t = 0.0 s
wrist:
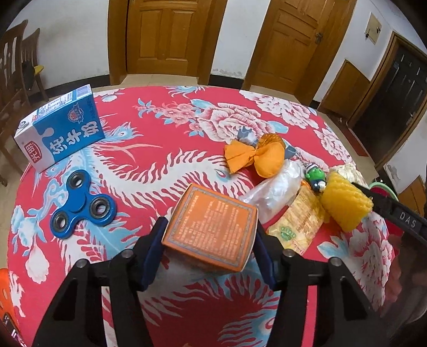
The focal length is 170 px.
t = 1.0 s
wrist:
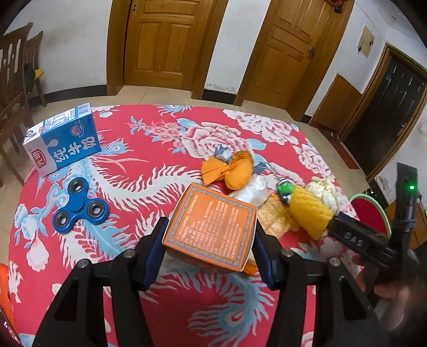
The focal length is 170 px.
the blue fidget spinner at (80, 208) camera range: 13.2 centimetres.
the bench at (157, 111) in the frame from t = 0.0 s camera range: 22.0 centimetres.
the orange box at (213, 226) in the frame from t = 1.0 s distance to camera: 9.1 centimetres.
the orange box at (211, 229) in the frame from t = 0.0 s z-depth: 9.1 centimetres.
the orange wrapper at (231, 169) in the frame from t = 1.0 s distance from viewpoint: 19.5 centimetres.
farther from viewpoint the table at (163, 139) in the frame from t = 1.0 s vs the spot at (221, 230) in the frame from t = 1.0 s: The table at (163, 139) in the frame from t = 1.0 s.
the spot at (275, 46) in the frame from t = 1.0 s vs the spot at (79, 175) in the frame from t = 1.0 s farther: The spot at (275, 46) in the frame from t = 1.0 s.
